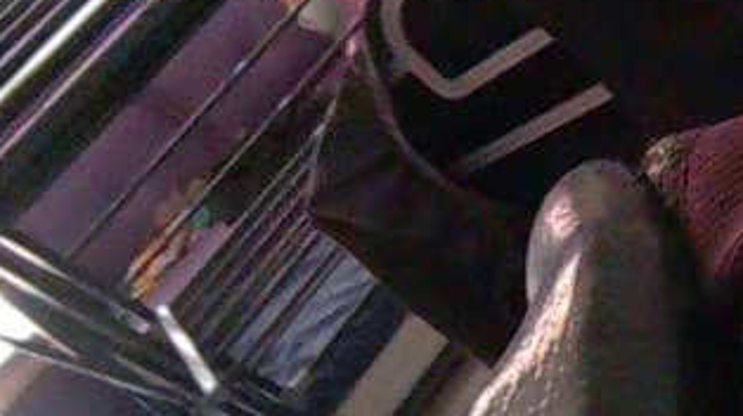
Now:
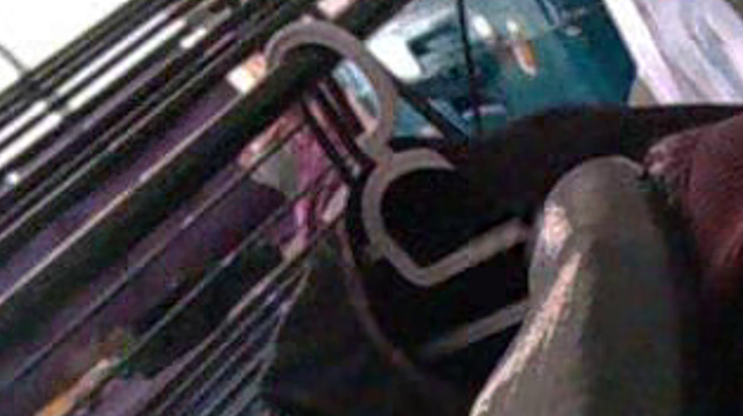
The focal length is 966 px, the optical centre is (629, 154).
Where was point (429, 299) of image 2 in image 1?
[461, 111]
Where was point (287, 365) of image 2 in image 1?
[327, 185]
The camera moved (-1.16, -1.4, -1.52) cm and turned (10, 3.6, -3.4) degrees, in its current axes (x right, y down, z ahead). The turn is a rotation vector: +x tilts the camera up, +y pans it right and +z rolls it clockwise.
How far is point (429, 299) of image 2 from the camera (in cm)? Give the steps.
Match in image 1: (461, 111)
Lens distortion: small
Without the rotation = (461, 111) rotated by (-10, -3.6, 3.4) degrees = (394, 269)
Shift in x = 394 - 429 = -35 px
Pixels from centre = 394 - 629 = -235 px
Depth = (focal length * move right - pixels from centre * move ahead) / shift = (966 * (-1.16) - (-235) * (-1.52)) / (-35) = (-1120.56 - 357.2) / (-35) = -1477.76 / (-35) = 42.2 cm
